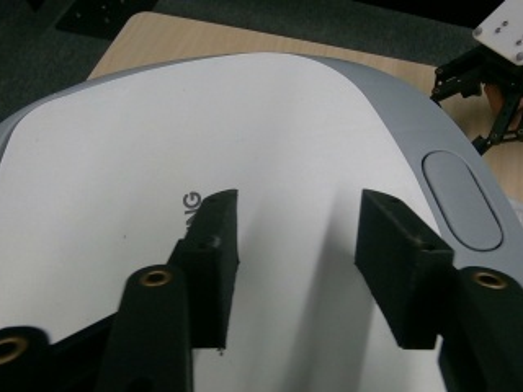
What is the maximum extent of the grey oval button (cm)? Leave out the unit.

4.1

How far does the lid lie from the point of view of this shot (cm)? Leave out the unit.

13.7

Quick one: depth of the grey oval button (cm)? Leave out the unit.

13.0

